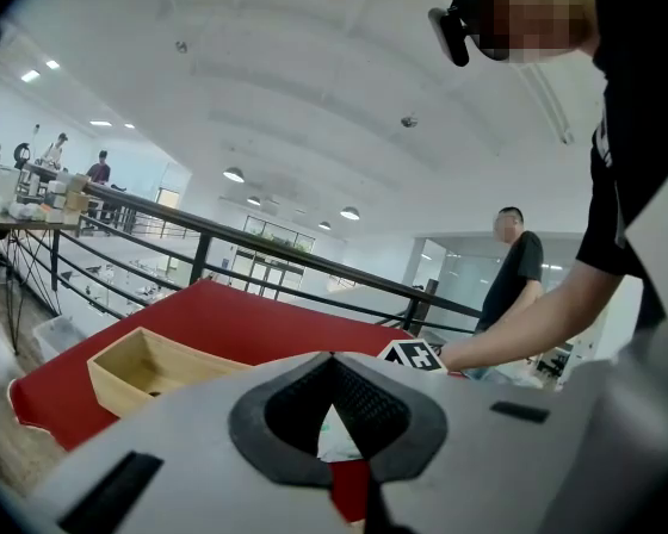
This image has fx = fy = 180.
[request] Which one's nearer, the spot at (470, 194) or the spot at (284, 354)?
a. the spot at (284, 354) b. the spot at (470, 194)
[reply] a
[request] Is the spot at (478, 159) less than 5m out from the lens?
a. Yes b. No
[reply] a
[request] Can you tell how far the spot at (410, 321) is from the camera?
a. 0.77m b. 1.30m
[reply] b
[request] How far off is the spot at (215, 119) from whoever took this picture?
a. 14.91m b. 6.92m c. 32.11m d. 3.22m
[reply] d
